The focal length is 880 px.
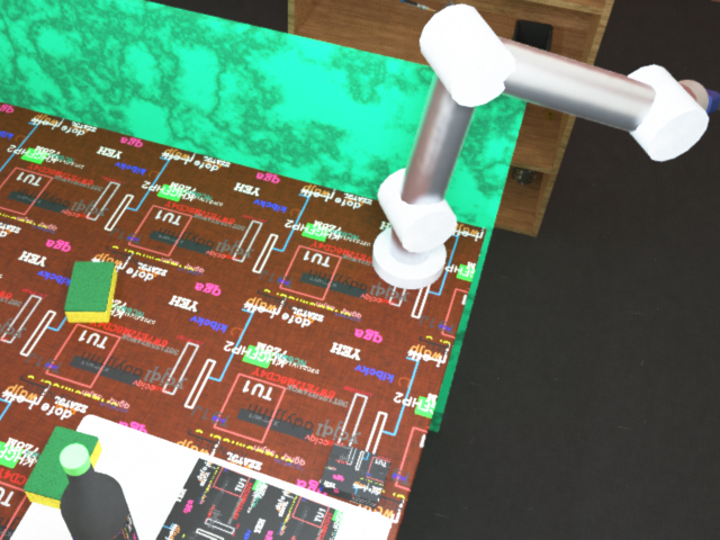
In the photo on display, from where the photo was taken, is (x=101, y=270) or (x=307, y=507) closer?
(x=307, y=507)

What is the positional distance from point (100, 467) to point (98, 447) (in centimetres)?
3.1

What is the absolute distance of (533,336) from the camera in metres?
2.402

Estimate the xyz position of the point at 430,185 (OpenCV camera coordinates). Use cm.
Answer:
(10.8, -13.1, 135.9)

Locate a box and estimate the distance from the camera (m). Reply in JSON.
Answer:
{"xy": [354, 475], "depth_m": 1.260}

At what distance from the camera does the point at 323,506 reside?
1.231m

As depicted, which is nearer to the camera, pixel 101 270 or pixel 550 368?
pixel 101 270

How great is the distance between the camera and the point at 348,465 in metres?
1.269

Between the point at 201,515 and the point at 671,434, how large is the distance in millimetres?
1435

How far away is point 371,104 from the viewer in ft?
4.844

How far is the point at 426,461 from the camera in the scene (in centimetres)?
214.3

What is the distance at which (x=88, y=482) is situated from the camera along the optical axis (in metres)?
0.973

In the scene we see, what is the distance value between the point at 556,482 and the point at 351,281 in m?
0.925

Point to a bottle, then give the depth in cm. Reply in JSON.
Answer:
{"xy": [93, 501], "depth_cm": 99.6}

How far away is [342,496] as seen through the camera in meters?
1.256

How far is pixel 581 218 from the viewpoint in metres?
2.696

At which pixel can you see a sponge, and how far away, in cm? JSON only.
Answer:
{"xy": [51, 470], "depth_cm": 121.3}

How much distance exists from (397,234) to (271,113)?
1.110 ft

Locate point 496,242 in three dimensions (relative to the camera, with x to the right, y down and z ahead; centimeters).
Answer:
(40.4, -8.2, 261.3)
